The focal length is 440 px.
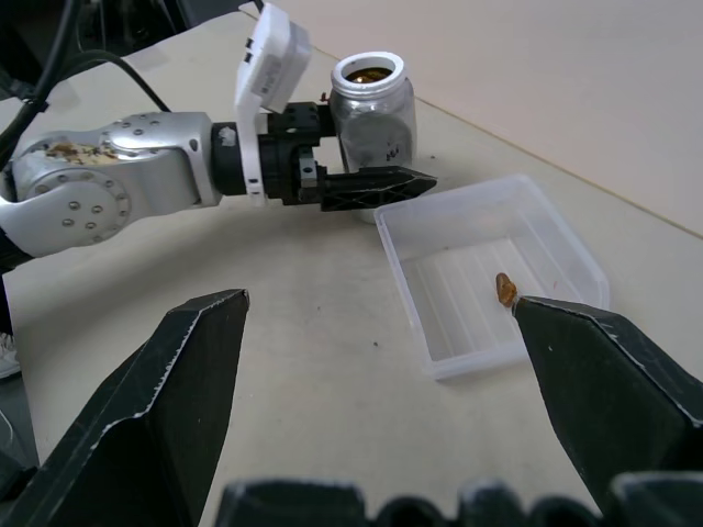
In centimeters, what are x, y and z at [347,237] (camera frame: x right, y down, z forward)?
(0.1, -1.9, 30.9)

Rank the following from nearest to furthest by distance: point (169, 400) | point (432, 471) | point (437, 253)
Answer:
point (169, 400), point (432, 471), point (437, 253)

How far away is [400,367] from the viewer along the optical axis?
0.779 ft

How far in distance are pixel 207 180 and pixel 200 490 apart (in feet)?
0.733

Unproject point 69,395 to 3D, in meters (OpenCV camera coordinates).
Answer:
(-0.165, 0.079, 0.255)

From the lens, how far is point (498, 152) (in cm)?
34.4

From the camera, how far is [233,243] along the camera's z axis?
0.319 meters

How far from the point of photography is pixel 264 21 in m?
0.222

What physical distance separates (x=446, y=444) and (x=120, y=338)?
0.209 meters

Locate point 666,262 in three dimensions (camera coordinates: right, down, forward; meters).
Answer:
(0.187, -0.001, 0.251)

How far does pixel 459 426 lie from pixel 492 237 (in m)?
0.130

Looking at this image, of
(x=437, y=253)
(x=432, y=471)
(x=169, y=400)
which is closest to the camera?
(x=169, y=400)

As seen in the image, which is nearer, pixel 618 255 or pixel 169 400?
pixel 169 400

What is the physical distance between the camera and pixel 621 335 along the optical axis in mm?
71

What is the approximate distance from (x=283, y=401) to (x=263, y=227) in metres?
0.139

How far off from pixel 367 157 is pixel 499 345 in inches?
5.57

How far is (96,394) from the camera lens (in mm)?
61

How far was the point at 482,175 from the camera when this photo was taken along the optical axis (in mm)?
330

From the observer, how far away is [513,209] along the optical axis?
291 millimetres

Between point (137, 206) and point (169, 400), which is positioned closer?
point (169, 400)

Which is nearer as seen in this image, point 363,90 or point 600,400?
point 600,400

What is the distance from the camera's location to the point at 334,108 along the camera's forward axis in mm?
268

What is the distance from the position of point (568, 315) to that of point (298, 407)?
17.7cm
